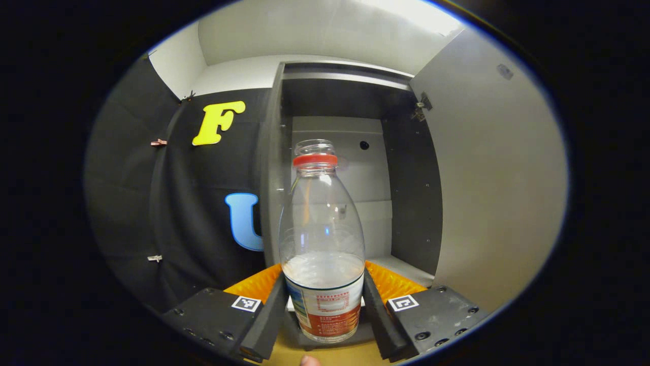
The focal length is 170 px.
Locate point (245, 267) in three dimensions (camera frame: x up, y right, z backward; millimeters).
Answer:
(-436, -368, -612)

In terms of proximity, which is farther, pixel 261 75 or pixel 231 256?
pixel 261 75

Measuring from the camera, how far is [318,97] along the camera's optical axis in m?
0.426

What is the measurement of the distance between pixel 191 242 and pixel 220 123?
2.379 feet

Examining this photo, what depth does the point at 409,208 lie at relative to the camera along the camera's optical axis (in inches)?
17.32

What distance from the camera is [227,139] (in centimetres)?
69.6

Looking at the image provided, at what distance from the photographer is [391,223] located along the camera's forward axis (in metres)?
0.547

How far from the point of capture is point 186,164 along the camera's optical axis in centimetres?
61.5

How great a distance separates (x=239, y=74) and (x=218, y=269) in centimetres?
140.2

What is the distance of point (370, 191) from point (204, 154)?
0.803 m

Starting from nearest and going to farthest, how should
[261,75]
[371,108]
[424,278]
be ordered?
[424,278] → [371,108] → [261,75]

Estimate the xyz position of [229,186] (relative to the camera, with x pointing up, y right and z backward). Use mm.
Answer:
(-7, -433, -662)

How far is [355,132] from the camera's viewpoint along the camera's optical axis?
590mm

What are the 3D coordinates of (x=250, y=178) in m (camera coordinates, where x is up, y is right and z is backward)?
(0.035, -0.337, -0.691)

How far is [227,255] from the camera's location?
0.602 m

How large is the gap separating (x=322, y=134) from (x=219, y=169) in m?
0.518

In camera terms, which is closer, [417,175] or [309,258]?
[309,258]

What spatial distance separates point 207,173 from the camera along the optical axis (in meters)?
0.644

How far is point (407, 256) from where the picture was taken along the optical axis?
1.376 feet

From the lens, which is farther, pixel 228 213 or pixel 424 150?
pixel 228 213

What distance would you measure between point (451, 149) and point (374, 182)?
325 millimetres

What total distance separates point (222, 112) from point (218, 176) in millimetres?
436

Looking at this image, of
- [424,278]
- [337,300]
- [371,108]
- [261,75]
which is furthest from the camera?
[261,75]
